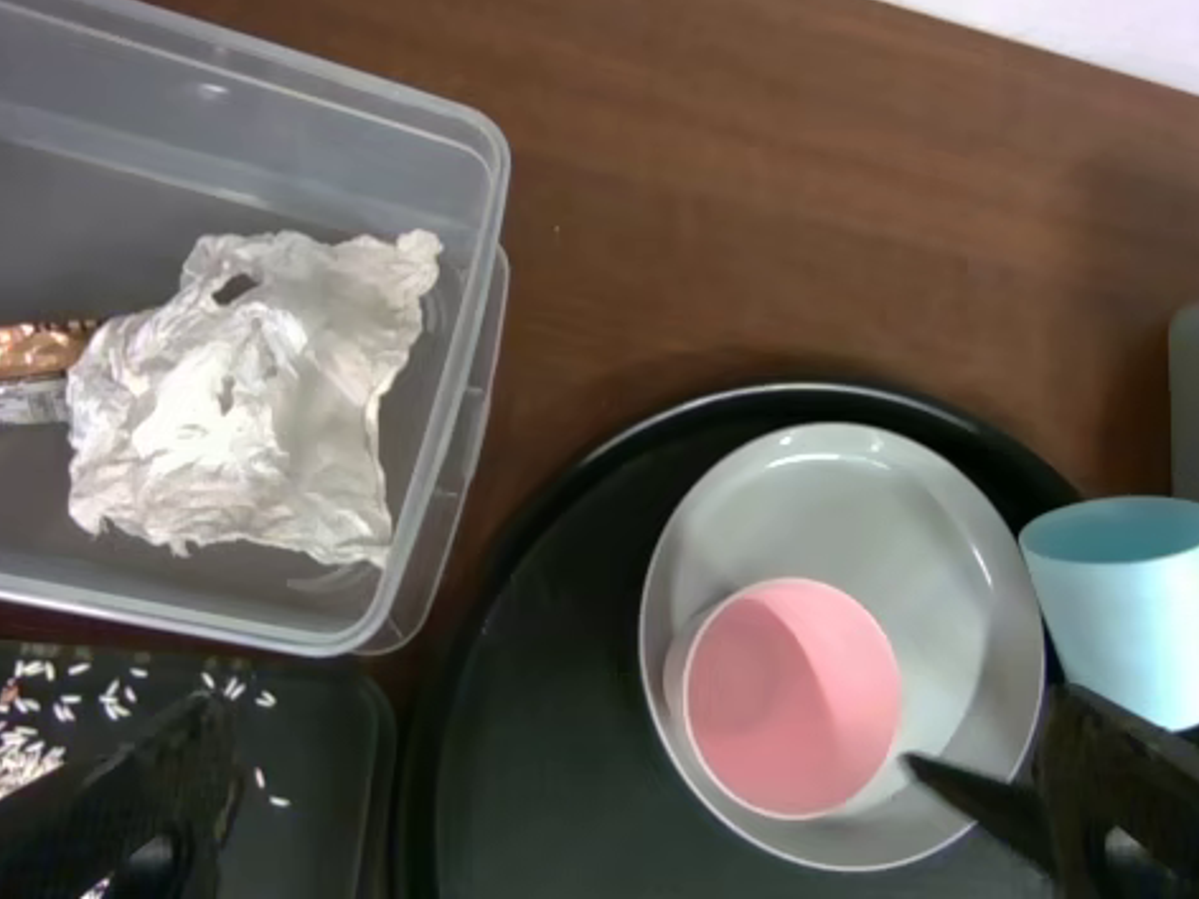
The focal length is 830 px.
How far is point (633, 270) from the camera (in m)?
0.396
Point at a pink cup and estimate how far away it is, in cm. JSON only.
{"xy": [781, 661], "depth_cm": 29.4}
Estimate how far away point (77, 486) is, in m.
0.292
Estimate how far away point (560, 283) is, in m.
0.387
